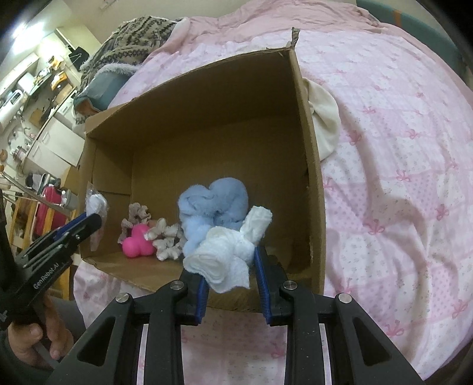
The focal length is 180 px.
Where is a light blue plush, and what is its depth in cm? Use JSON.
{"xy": [213, 204], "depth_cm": 16.9}
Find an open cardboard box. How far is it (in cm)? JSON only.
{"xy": [206, 98], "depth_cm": 16.2}
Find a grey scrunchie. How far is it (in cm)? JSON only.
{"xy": [166, 238], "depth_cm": 21.9}
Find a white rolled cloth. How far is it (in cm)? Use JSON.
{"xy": [231, 252], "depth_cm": 10.6}
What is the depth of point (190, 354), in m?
0.17
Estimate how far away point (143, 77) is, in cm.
44.8
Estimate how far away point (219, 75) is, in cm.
12.8
